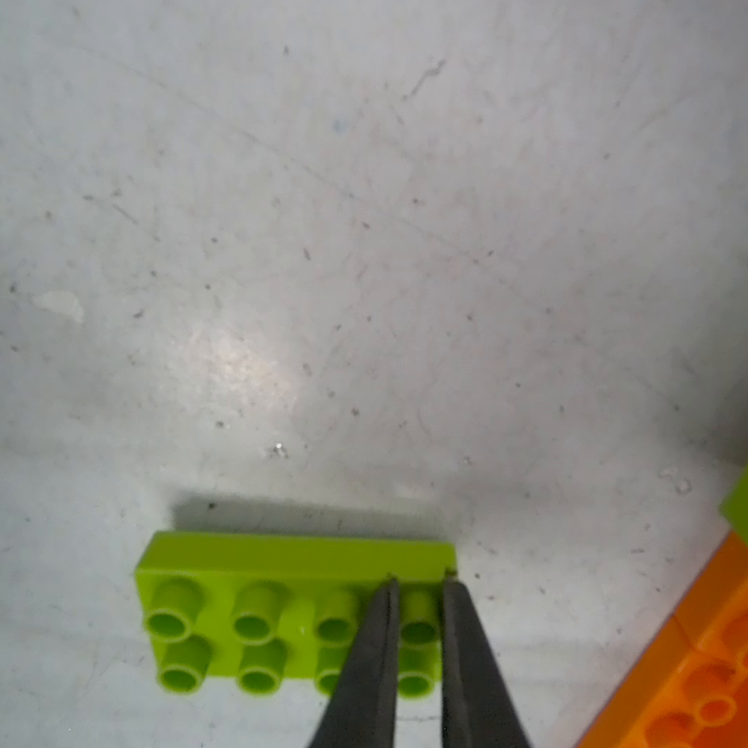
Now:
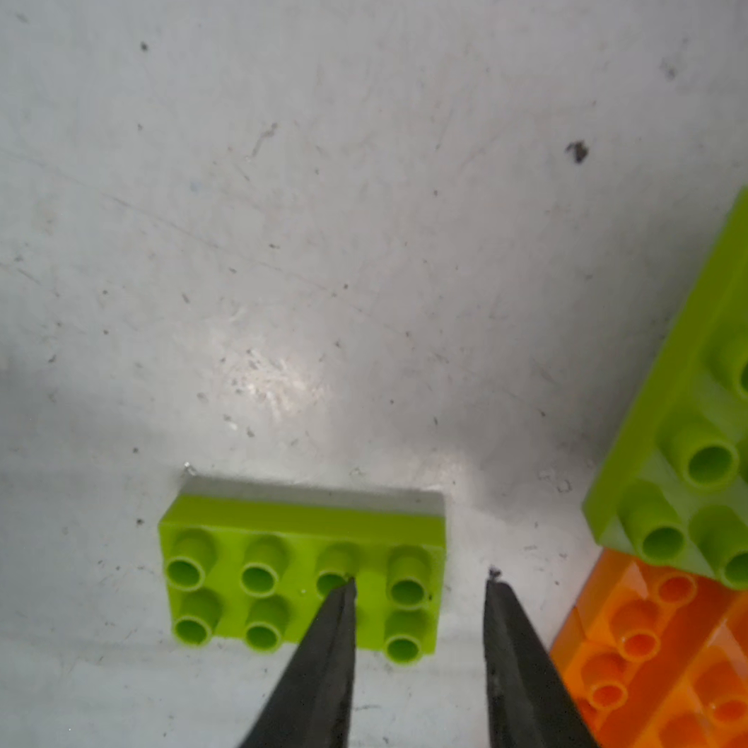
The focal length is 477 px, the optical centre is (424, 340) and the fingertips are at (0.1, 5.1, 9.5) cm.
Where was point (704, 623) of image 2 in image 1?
out of view
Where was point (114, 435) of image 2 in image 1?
[198, 406]
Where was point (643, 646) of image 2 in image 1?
out of view
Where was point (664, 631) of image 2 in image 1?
out of view
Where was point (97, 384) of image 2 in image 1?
[188, 347]
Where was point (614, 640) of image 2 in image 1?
[728, 652]
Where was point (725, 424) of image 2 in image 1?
out of view
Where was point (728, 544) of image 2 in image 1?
out of view
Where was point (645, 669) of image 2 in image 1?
out of view
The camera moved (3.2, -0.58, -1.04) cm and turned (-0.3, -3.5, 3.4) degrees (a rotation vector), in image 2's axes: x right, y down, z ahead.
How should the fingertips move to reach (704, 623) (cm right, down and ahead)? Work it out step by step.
Same point in image 1: out of view, so can't triangulate
Depth by eye ~ 10.0 cm
Right of the camera ~ 5.9 cm
Down from the camera ~ 5.6 cm
Offset = (right, down, depth) - fingertips = (5.9, 5.6, 10.0) - (0.1, 5.1, 9.5) = (5.8, 0.5, 0.5) cm
Between the fingers? no
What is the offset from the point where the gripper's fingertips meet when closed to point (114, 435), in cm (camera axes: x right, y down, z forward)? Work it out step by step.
Same point in image 1: (198, 406)
Lens distortion: small
Corrected for the turn = (198, 406) rotated by (0.3, 3.5, -3.4) degrees = (237, 414)
Disparity in x = 237 - 114 = 123 px
Pixels from centre = 237 - 424 = -187 px
Depth = (focal length * move right - pixels from centre * move ahead) / disparity = (477 * 3.2 - (-187) * (-1.04)) / 123 = (1526.4 - 194.48) / 123 = 1331.92 / 123 = 10.8 cm
Right of the camera ~ -7.0 cm
Down from the camera ~ 2.0 cm
Offset = (right, down, depth) - fingertips = (-7.0, 2.0, 10.8) - (0.1, 5.1, 9.5) = (-7.1, -3.1, 1.3) cm
Between the fingers? no
